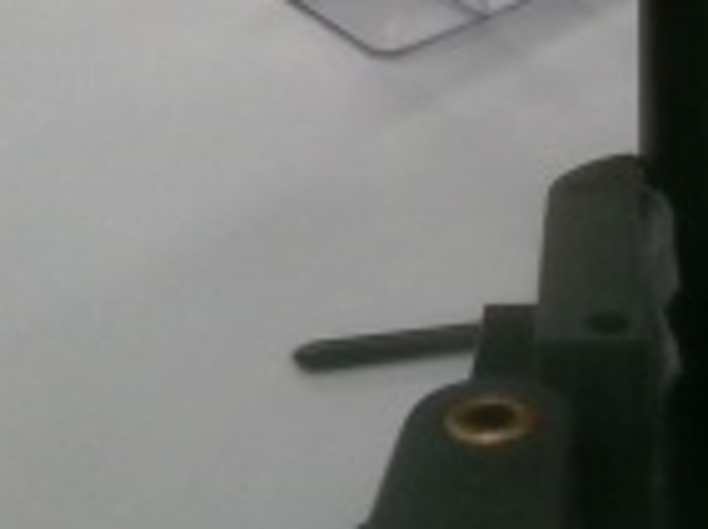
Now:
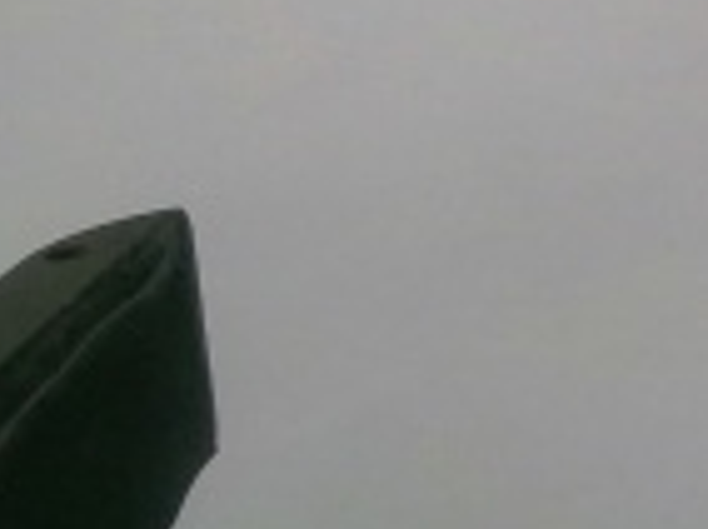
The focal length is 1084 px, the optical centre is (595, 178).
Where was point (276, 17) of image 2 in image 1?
out of view
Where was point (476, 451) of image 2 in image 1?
out of view
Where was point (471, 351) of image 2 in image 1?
out of view
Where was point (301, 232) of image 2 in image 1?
out of view
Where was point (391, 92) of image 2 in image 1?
out of view
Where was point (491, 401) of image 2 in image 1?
out of view
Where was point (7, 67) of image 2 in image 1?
out of view
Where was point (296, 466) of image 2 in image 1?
out of view
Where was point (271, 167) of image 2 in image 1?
out of view
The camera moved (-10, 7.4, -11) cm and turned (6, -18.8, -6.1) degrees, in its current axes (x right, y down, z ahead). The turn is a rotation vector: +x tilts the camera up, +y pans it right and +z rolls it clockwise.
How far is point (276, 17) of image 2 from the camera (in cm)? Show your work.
Match in image 1: out of view, so can't triangulate
Depth ≈ 39.3 cm
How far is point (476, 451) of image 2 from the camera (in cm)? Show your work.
Match in image 1: out of view, so can't triangulate
Depth ≈ 22.6 cm
